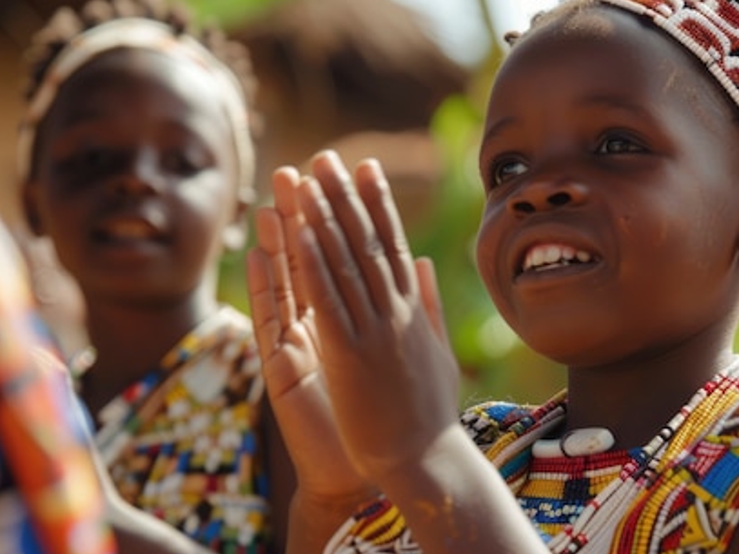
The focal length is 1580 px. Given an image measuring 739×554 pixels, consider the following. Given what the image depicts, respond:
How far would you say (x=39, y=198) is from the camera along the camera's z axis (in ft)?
11.3

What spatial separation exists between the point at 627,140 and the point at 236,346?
4.29 ft

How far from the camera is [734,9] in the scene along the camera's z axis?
209 cm

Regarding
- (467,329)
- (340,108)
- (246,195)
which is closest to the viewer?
(246,195)

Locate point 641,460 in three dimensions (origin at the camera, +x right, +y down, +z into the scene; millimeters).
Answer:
(322, 217, 1861)

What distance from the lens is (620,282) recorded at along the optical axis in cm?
192

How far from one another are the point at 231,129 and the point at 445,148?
9.52ft

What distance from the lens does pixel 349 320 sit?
1570 millimetres

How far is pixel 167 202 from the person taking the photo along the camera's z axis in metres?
3.12

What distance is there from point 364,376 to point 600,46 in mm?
646

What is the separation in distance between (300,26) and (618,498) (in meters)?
6.79

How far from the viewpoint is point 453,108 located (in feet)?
20.5

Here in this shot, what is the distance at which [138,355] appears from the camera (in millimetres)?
3210

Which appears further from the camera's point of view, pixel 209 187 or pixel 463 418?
pixel 209 187

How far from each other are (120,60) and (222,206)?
14.7 inches

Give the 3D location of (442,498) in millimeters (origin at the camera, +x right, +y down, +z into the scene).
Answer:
(73, 222, 1585)

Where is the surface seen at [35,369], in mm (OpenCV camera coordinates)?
(-244, 68, 1163)

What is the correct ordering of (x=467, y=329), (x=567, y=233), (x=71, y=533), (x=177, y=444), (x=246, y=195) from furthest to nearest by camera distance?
(x=467, y=329), (x=246, y=195), (x=177, y=444), (x=567, y=233), (x=71, y=533)

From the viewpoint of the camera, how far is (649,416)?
2.02 meters

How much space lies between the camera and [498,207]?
2015 millimetres

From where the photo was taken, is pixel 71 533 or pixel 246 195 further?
pixel 246 195

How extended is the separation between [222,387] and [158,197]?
0.40m
